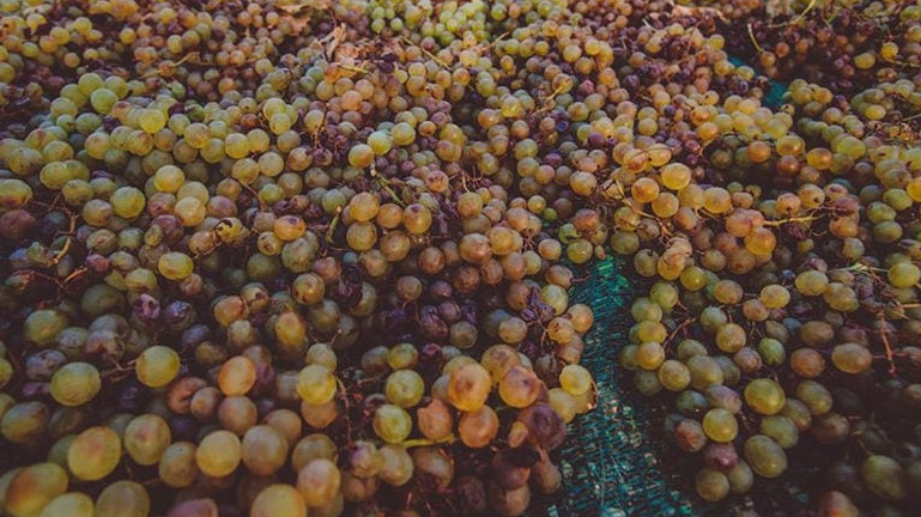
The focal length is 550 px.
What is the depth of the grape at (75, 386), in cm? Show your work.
Endpoints: (49, 384), (102, 384)
Physical size: about 2.2 cm
Size in the image = 102 - 49 = 53 px
Depth = focal length * physical size / size in the image = 550 * 2.2 / 53 = 22.8 cm
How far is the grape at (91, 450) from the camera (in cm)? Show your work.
Endpoints: (66, 454), (122, 454)
Physical size: about 2.1 cm
Size in the image = 122 - 66 = 56 px
Depth = focal length * physical size / size in the image = 550 * 2.1 / 56 = 20.6 cm
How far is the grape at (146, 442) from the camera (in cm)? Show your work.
Endpoints: (146, 413), (146, 466)
Physical size: about 2.1 cm
Size in the image = 466 - 413 = 53 px
Depth = focal length * physical size / size in the image = 550 * 2.1 / 53 = 21.8 cm
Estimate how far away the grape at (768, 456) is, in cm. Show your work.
Endpoints: (764, 435), (764, 478)
Physical size: about 2.0 cm
Size in the image = 478 - 435 = 43 px
Depth = focal length * physical size / size in the image = 550 * 2.0 / 43 = 25.6 cm
